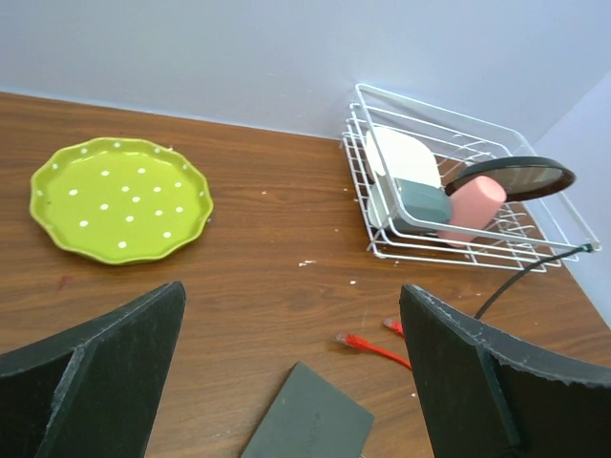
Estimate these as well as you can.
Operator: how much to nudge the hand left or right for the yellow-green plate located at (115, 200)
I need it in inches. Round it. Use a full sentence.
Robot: The left-right offset of the yellow-green plate with respect to the end effector is 9 inches to the left.
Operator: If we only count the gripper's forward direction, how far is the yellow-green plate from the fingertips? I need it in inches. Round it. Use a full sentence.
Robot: The approach depth from the fingertips to the yellow-green plate is about 10 inches.
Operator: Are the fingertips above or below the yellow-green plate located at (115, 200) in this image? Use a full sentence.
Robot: In the image, the fingertips are below the yellow-green plate located at (115, 200).
